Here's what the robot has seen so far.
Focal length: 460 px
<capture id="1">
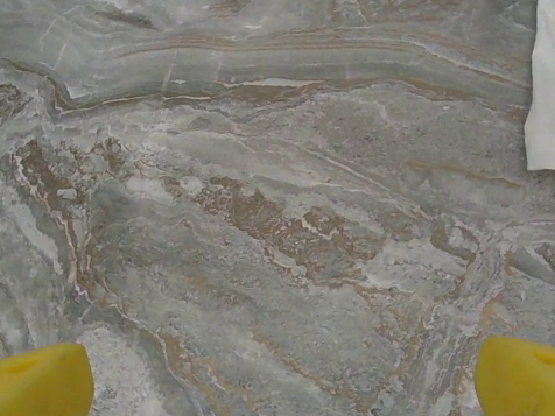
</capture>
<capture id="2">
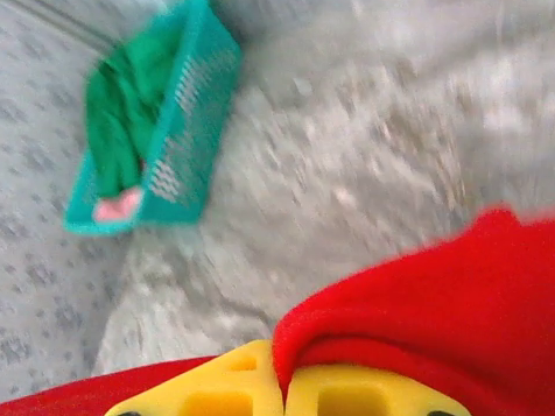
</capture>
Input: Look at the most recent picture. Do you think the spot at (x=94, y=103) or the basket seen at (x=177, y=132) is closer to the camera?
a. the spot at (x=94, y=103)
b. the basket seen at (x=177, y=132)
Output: b
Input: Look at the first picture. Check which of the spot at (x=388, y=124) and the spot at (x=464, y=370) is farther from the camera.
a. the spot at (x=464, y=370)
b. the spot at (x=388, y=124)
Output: b
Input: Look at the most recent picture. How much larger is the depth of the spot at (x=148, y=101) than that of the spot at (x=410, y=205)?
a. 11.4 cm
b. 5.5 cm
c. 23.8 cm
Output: c
